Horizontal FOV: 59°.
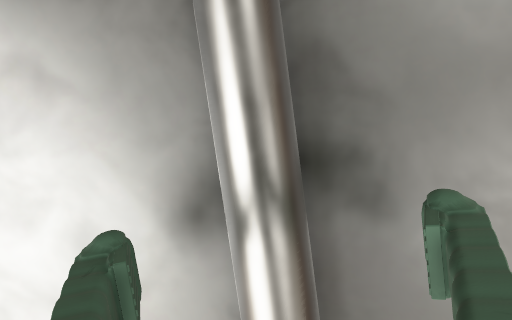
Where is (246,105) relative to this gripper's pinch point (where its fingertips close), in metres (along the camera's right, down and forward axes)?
(-0.015, -0.071, -0.012)

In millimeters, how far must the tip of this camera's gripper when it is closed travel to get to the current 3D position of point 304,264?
19

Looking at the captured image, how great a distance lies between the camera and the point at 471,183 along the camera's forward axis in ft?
0.852

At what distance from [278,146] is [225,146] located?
0.086 feet

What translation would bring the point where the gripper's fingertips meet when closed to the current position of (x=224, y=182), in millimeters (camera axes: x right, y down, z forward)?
(-27, -33, 4)

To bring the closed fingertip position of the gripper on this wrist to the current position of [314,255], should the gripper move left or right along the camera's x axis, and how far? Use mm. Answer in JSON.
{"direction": "right", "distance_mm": 24}

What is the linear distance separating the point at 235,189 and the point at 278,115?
0.043 meters

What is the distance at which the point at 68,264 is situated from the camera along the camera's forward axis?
0.279 m

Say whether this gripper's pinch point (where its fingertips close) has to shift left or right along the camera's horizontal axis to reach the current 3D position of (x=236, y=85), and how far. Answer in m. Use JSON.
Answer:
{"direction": "left", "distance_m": 0.020}

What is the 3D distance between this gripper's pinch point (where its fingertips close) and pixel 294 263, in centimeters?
1.2

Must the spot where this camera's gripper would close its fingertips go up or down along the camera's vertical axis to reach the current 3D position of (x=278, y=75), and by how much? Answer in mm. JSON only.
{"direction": "up", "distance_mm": 86}

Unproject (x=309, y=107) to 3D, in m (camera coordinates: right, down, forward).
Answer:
(0.030, -0.030, 0.258)

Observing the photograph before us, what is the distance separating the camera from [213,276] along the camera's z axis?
0.276 metres

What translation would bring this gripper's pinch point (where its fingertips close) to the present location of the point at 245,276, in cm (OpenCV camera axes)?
(-1.6, 1.6, 0.5)

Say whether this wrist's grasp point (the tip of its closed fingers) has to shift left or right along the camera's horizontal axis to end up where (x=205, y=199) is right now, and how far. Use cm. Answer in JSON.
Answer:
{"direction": "left", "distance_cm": 4.1}

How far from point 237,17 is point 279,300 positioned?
14.1 cm

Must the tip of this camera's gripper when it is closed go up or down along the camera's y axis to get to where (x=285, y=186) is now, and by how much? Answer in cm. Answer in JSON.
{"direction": "up", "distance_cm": 3.1}

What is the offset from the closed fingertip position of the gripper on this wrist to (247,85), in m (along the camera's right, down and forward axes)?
(-0.015, -0.080, -0.013)

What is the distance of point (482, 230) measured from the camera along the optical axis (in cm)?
17.4

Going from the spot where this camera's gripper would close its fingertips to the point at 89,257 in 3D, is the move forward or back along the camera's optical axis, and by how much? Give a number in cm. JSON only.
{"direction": "back", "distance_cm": 2.1}
